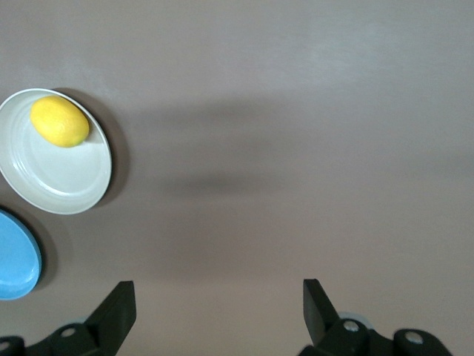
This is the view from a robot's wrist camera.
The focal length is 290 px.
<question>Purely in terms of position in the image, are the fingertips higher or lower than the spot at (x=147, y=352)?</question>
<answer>The fingertips are higher in the image.</answer>
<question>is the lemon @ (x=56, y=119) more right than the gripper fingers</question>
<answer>no</answer>
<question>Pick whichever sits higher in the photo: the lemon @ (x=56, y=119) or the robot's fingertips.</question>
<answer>The lemon @ (x=56, y=119) is higher in the photo.</answer>
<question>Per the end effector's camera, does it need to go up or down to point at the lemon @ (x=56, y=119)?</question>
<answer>Head up to aim at the lemon @ (x=56, y=119).</answer>
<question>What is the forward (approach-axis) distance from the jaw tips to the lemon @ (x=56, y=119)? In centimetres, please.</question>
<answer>24.1 cm forward.</answer>
